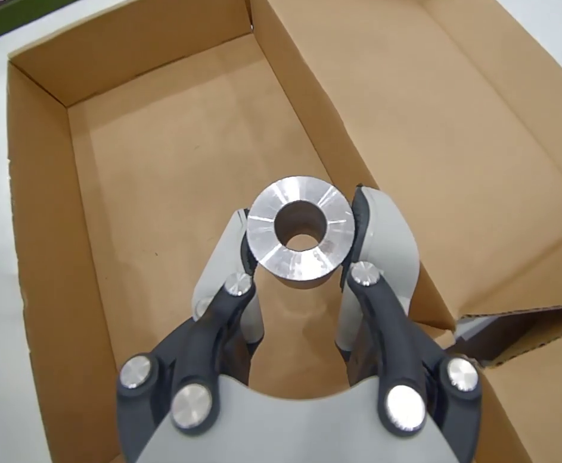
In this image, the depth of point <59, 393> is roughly 17 centimeters.
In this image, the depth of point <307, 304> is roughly 21 centimeters.
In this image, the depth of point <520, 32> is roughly 24 centimeters.
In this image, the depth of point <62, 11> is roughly 34 centimeters.
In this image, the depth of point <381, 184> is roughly 15 centimeters.
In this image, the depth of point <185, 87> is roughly 27 centimeters.
